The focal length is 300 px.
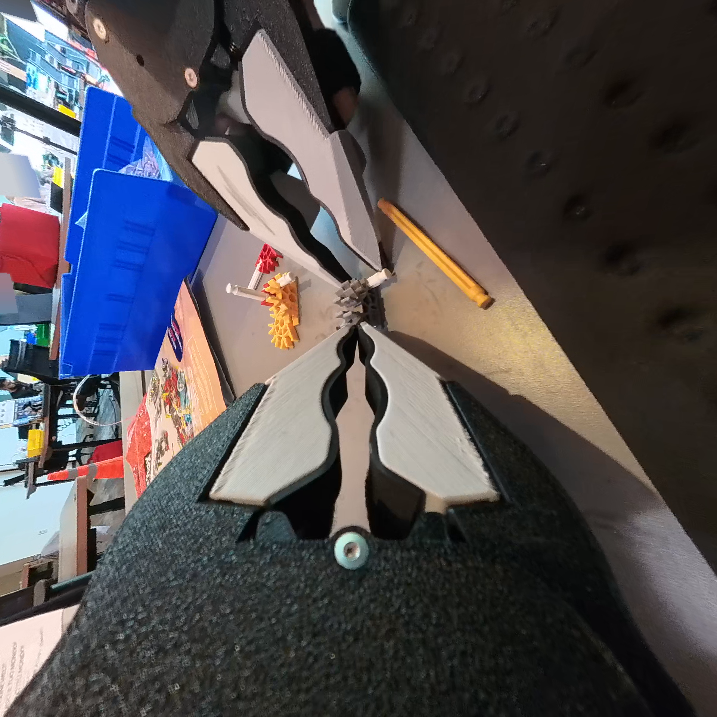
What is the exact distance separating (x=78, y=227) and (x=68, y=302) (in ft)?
0.360

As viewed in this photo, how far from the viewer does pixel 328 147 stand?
0.412 feet

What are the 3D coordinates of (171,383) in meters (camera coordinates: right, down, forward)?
(-0.234, 0.031, 0.376)

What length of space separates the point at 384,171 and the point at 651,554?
199 mm

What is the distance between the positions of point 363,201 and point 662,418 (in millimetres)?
133

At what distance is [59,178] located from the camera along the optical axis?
2.099 metres

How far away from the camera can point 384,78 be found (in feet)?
0.516

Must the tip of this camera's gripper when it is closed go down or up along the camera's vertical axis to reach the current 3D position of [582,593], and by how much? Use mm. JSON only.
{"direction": "down", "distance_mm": 54}

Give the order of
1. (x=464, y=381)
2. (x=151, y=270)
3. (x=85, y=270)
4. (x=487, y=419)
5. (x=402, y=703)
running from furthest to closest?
(x=151, y=270)
(x=85, y=270)
(x=464, y=381)
(x=487, y=419)
(x=402, y=703)

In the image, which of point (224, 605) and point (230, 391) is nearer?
point (224, 605)

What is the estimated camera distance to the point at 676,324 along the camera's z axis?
77 mm

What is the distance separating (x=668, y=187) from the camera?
7.9 cm

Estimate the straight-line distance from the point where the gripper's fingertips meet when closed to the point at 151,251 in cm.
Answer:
29.0

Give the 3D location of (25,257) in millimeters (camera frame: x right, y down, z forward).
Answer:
(-1991, -604, 1797)

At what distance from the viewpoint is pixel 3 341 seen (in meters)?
4.705

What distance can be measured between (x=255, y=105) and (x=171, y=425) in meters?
0.355

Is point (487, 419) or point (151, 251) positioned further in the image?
point (151, 251)

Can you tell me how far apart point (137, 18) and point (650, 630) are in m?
0.277

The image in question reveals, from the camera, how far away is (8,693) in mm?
116

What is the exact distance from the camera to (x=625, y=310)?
3.31 inches

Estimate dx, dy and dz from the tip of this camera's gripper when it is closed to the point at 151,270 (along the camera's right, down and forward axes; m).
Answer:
(-0.229, -0.081, 0.181)

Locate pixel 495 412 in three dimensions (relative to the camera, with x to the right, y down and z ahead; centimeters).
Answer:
(5.6, 2.2, 12.4)

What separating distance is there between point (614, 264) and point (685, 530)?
7.5cm

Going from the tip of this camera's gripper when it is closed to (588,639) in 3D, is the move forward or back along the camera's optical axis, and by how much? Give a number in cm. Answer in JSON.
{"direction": "back", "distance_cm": 11.0}

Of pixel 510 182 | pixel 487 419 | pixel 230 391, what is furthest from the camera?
pixel 230 391

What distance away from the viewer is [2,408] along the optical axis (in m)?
3.374

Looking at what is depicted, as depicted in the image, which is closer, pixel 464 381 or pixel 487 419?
pixel 487 419
